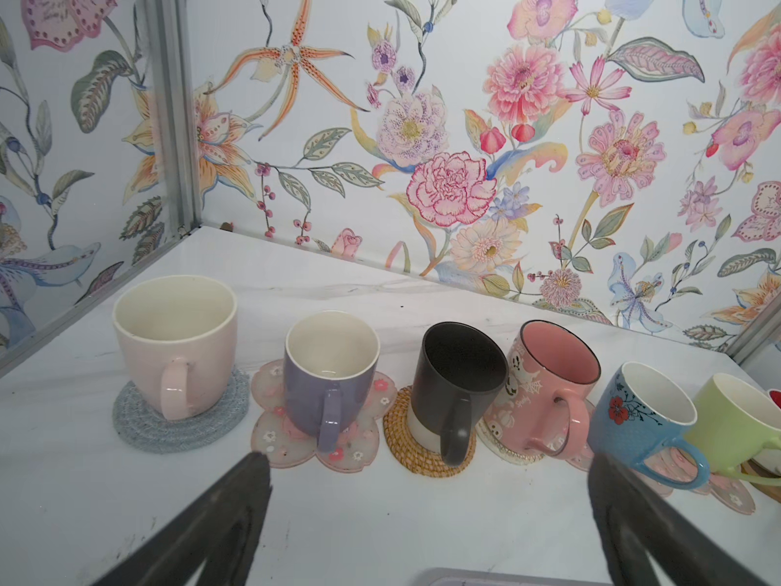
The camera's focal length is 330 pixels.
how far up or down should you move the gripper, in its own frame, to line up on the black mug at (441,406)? 14.0 centimetres down
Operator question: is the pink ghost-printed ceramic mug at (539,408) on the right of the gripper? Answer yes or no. Yes
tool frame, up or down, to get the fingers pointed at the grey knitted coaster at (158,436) Down
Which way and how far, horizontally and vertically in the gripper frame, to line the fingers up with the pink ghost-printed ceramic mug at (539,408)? 11.3 centimetres to the right / 16.2 centimetres down
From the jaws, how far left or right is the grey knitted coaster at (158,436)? 22.9 centimetres to the left
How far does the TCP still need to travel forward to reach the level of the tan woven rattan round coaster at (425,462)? Roughly 16.2 centimetres
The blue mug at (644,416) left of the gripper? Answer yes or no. No
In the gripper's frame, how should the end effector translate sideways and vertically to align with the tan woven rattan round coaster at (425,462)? 0.1 centimetres to the left / 21.3 centimetres down
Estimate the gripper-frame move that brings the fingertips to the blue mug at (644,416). 22.8 centimetres to the right / 18.1 centimetres down / 18.6 centimetres forward
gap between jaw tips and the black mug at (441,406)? Roughly 21.5 centimetres
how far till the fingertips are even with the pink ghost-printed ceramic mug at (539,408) Roughly 17.9 centimetres
